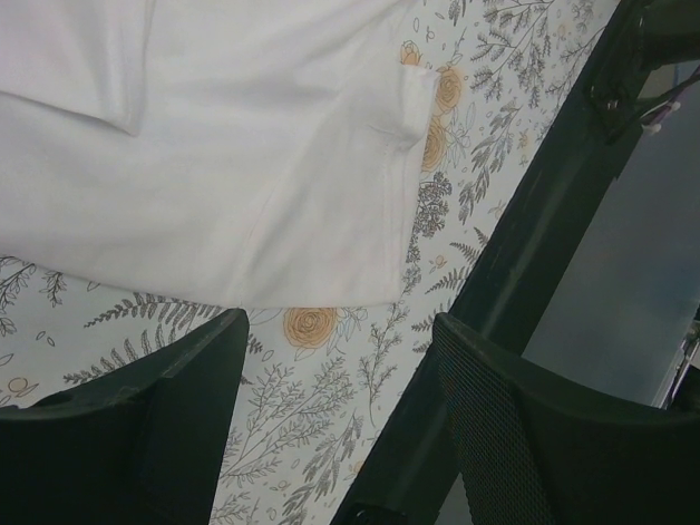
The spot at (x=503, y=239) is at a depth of 38.0 cm.
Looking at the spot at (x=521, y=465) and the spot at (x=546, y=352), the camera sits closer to the spot at (x=521, y=465).
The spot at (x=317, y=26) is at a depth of 24.8 cm.
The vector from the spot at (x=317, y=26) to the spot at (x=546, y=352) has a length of 38.4 cm.
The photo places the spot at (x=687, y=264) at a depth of 61.9 cm.
